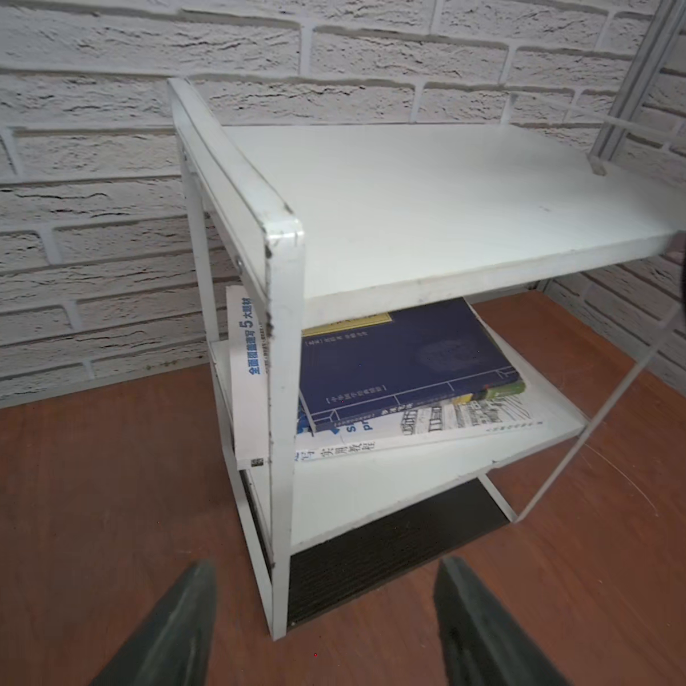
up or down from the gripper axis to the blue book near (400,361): down
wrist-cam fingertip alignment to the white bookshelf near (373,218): right 0.8 inches and up 2.4 inches
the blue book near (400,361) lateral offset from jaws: right 2.3 inches
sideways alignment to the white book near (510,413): right 6.0 inches
